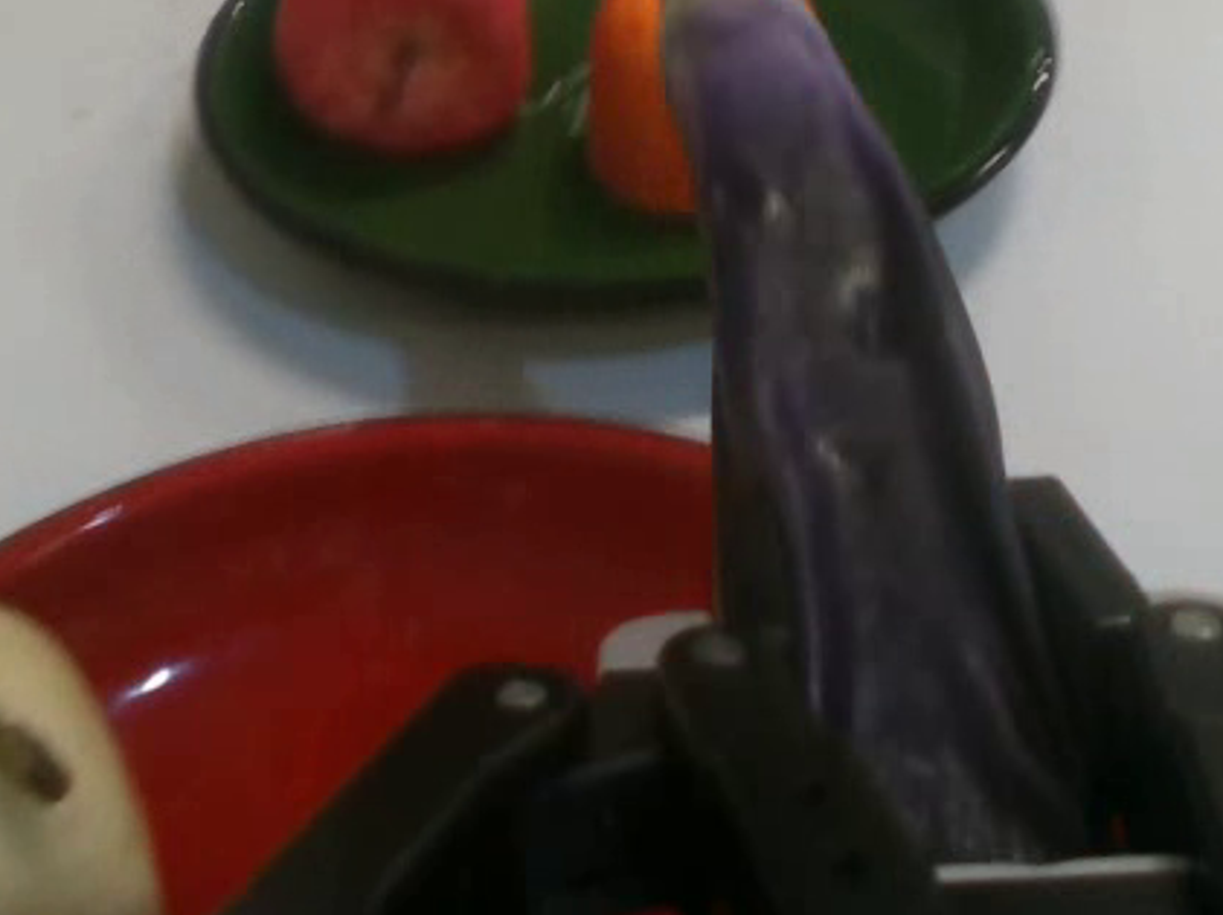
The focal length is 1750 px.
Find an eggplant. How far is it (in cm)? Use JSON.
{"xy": [867, 550], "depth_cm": 16.9}
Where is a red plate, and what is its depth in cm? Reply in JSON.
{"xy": [271, 596], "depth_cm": 33.4}
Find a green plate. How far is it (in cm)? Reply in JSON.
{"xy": [931, 7], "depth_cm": 48.1}
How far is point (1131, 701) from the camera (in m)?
0.135
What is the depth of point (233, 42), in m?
0.459
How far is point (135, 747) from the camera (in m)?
0.317
